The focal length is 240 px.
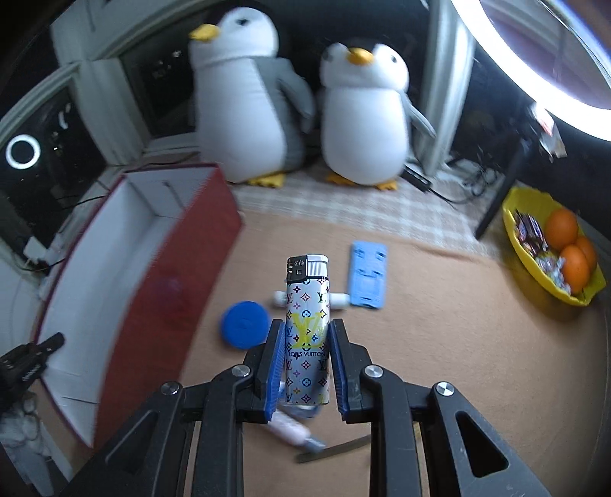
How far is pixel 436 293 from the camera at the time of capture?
0.769ft

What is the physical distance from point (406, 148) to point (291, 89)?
17.2 centimetres

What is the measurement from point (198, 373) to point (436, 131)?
44.1 cm

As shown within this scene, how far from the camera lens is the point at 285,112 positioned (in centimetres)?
27.2

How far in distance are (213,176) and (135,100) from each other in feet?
1.626

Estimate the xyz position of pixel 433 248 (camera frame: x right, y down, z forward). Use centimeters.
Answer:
(15.8, -2.1, 26.4)

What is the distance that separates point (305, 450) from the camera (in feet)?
0.544

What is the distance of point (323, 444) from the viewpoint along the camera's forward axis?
16.0 cm

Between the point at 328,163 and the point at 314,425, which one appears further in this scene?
the point at 328,163

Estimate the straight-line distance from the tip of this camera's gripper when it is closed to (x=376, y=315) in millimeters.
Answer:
123

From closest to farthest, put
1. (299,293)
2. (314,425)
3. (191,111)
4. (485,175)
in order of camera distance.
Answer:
(299,293), (314,425), (485,175), (191,111)

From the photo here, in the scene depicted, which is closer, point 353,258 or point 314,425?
point 314,425

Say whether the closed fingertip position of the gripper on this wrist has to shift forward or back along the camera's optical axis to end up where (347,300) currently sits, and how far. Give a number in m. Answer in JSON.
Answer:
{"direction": "forward", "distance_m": 0.099}

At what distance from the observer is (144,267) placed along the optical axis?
0.282 metres

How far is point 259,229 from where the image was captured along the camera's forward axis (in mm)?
299

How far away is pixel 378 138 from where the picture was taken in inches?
9.87

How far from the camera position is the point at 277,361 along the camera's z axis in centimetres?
8.5

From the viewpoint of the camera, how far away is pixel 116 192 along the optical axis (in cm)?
24.7

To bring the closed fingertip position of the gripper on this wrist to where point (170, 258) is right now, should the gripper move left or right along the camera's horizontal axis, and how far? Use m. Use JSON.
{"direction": "left", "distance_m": 0.116}

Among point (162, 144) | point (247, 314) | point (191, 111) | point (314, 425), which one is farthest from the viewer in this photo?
point (162, 144)

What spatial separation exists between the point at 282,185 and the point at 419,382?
31.6 cm

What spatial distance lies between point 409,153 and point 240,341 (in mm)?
385

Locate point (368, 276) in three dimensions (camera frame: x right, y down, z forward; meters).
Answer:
(0.066, 0.012, 0.247)

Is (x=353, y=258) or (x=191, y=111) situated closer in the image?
(x=353, y=258)

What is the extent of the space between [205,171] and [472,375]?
361mm

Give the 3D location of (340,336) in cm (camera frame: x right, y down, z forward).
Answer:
(1.5, 3.1, 9.9)

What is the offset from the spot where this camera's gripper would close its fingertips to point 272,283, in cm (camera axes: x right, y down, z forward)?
(-3.8, -1.7, 12.8)
